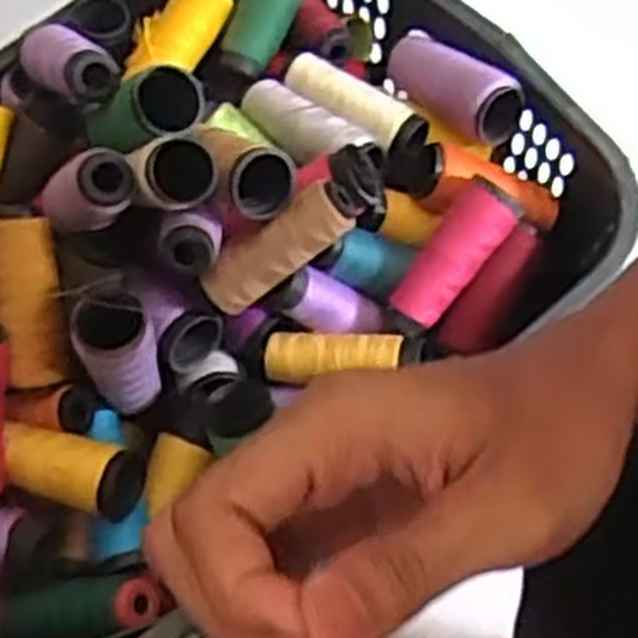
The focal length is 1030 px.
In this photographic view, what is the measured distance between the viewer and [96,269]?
0.661 meters

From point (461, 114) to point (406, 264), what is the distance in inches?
5.39

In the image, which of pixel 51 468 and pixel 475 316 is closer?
pixel 51 468

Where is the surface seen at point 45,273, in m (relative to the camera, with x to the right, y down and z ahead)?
(-0.163, -0.027, 0.646)

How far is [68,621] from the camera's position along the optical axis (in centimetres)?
65.0

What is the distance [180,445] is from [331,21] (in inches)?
13.64

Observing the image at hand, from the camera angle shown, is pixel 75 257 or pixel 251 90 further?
pixel 251 90

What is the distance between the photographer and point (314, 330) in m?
0.714

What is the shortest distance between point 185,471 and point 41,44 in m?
0.291

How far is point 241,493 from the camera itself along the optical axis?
225mm

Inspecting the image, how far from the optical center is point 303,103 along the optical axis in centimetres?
74.8

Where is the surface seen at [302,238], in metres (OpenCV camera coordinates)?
(-0.009, -0.050, 0.656)

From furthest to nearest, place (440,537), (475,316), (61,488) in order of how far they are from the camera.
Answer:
(475,316) > (61,488) > (440,537)

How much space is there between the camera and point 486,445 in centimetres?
23.9

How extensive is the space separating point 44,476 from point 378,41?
437mm

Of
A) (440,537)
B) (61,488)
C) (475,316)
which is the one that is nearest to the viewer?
(440,537)

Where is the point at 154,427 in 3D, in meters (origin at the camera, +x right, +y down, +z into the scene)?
(-0.110, 0.074, 0.715)

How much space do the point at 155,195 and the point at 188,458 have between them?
18.0 cm

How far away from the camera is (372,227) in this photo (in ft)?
2.398

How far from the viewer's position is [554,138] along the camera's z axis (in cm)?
73.9

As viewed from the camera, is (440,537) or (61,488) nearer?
(440,537)

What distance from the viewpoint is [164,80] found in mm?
647
